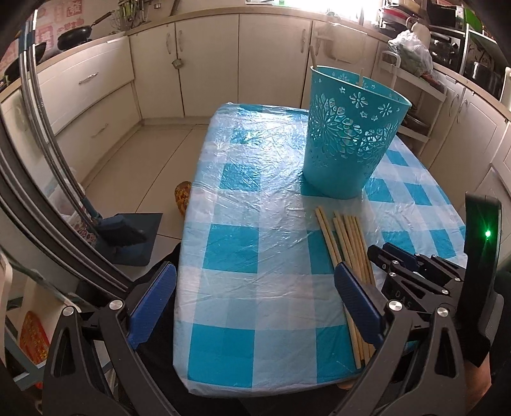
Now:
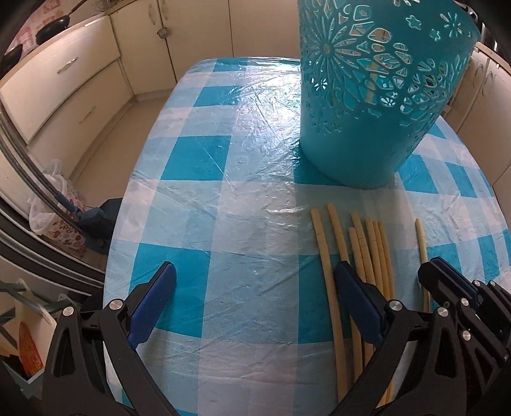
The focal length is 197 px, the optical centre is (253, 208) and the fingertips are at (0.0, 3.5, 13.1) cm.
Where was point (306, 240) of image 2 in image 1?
[309, 223]
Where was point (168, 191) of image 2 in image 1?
[226, 195]
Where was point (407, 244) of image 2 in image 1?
[369, 229]
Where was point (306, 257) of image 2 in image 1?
[310, 231]
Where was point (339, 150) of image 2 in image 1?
[326, 176]
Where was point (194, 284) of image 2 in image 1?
[251, 244]
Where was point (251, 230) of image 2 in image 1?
[280, 217]
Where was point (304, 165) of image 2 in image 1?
[306, 185]
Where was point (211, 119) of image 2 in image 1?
[245, 153]
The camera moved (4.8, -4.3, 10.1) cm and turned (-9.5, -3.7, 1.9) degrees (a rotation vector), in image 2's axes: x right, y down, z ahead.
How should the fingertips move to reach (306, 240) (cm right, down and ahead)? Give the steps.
In image 1: (309, 223)
Lens distortion: small
Corrected for the turn = (309, 223) rotated by (9.5, 3.7, -1.9) degrees = (323, 188)
Parallax in y = 188 - 240 = -52 px
Pixels from centre = 188 - 208 = -20 px
Depth = (focal length × move down - pixels from centre × move ahead) / parallax = (197 × (-4.3) - (-20) × 10.1) / (-52) = (-847.1 - (-202)) / (-52) = -645.1 / (-52) = 12.4 cm
Right of the camera = (x - centre x) × depth / focal length = (306 - 253) × 12.4 / 197 = 3.3 cm
Down from the camera = (y - centre y) × depth / focal length = (240 - 208) × 12.4 / 197 = 2.0 cm
From the fingertips = (right, down, depth) - fingertips = (3.3, 2.0, 12.4) - (0.0, 3.5, 13.1) = (3.3, -1.5, -0.7) cm
Would closing now pinch that exact spot? maybe
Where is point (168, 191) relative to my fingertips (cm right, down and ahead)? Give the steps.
In image 1: (226, 195)
Lens distortion: too large to triangulate
Depth ≈ 14.7 cm
Right of the camera ≈ -6.9 cm
Down from the camera ≈ -1.3 cm
From the fingertips = (right, down, depth) - fingertips = (-6.9, -1.3, 14.7) - (0.0, 3.5, 13.1) = (-6.9, -4.8, 1.6) cm
Would closing now pinch that exact spot? no
